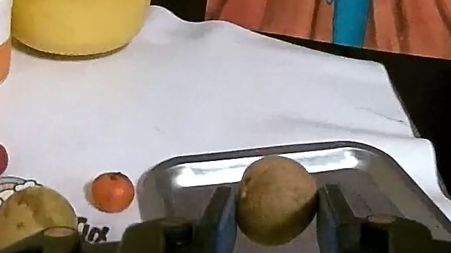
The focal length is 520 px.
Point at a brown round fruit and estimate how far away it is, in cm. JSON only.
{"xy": [278, 188], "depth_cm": 15.1}
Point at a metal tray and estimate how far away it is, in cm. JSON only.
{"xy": [193, 173], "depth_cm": 38.7}
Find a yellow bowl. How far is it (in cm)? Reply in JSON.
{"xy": [90, 8], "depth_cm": 48.9}
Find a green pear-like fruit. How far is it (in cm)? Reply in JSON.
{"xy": [31, 217], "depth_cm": 24.8}
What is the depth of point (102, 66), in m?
0.538
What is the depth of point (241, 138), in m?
0.465
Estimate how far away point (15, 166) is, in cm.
35.8
